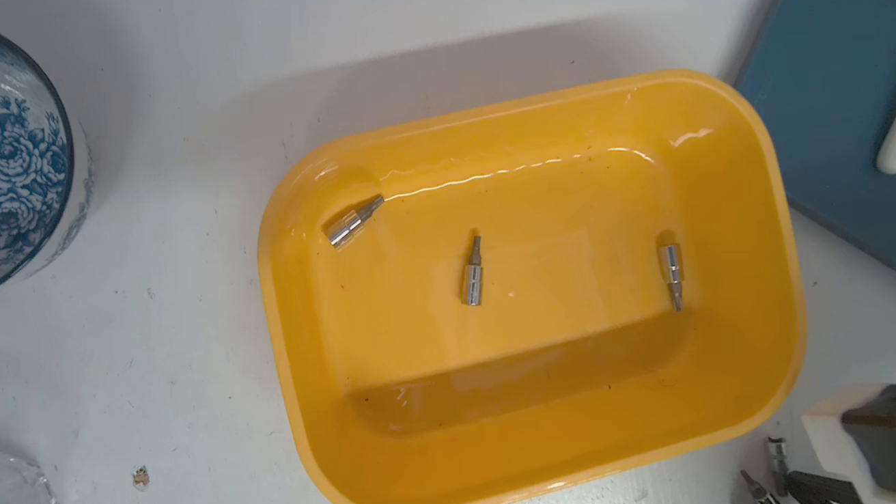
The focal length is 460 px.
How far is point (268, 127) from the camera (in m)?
0.266
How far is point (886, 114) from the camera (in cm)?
29.5
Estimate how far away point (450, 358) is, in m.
0.267
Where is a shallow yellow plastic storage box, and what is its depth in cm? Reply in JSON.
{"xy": [567, 228], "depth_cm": 27.7}
